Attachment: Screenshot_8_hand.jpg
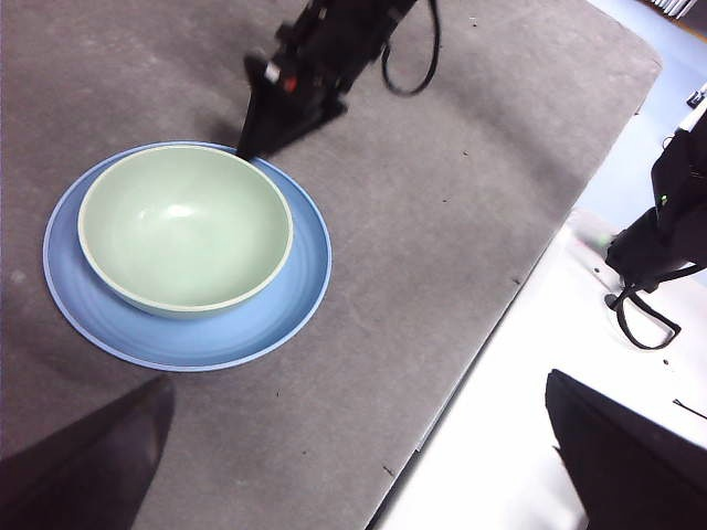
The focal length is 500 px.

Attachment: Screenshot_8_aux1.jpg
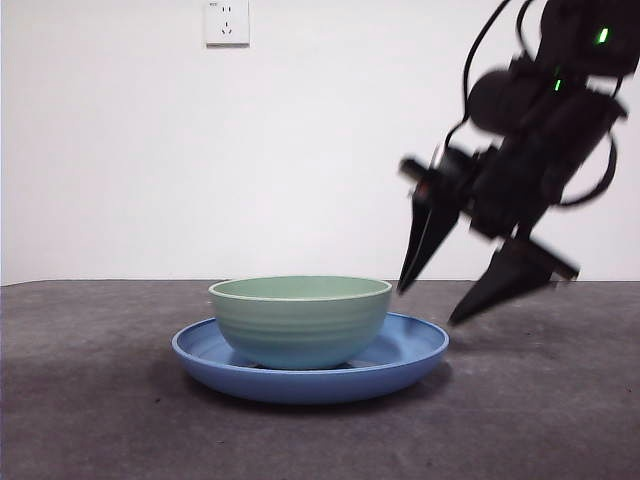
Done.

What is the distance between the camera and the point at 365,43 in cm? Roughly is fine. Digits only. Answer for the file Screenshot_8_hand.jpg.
37
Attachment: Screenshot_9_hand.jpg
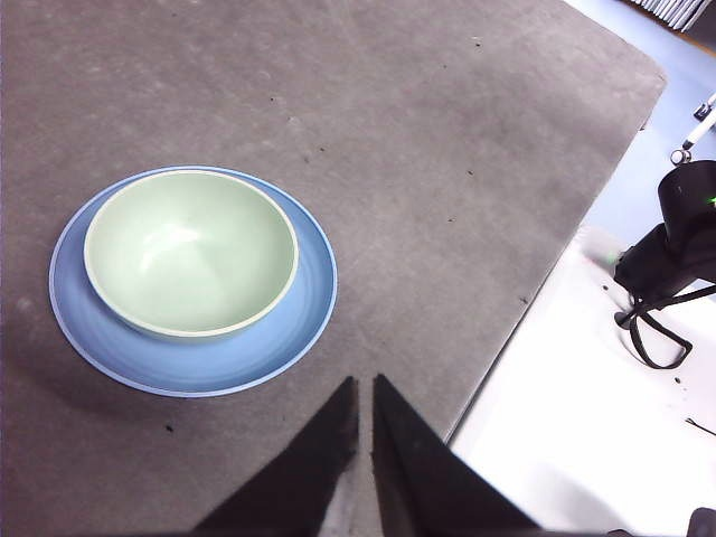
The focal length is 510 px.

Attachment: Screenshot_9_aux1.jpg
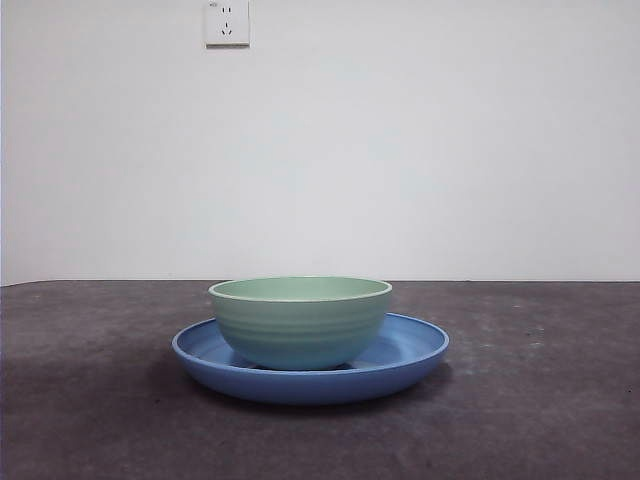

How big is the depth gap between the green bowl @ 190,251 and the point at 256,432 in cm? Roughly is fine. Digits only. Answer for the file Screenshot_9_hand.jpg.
6
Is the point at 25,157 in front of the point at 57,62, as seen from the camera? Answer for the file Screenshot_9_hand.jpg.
yep
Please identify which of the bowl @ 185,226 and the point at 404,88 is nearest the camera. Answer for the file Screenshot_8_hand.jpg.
bowl @ 185,226
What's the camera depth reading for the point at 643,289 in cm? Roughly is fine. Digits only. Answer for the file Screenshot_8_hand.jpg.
50
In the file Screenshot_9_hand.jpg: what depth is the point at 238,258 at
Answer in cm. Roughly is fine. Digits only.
41
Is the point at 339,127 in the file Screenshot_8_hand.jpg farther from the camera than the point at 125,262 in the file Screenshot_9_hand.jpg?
yep
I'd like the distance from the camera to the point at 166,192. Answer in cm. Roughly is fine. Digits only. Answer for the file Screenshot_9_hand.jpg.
39
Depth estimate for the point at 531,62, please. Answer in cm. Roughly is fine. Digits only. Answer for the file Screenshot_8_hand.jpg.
70
